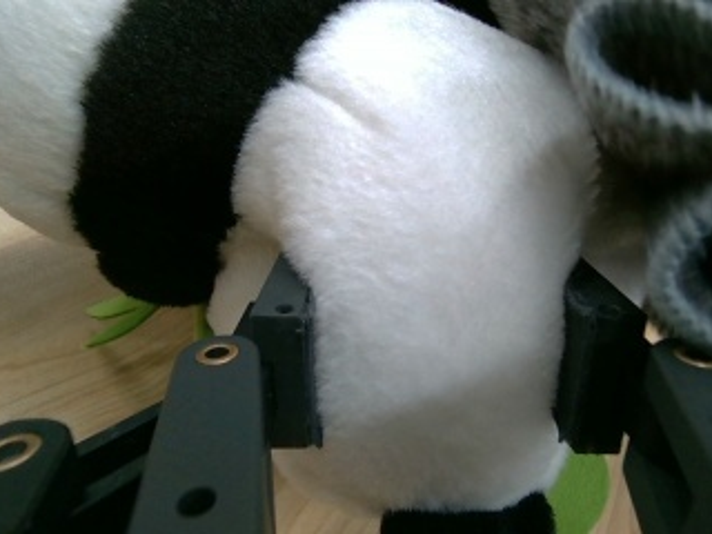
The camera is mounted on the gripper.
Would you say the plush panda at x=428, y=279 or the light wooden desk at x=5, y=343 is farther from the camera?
light wooden desk
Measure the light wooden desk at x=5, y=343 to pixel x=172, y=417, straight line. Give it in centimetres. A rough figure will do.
16
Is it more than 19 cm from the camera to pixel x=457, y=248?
No
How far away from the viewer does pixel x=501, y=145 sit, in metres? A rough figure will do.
0.08
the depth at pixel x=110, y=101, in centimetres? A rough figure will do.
10
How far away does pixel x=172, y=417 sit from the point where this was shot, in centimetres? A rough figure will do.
6
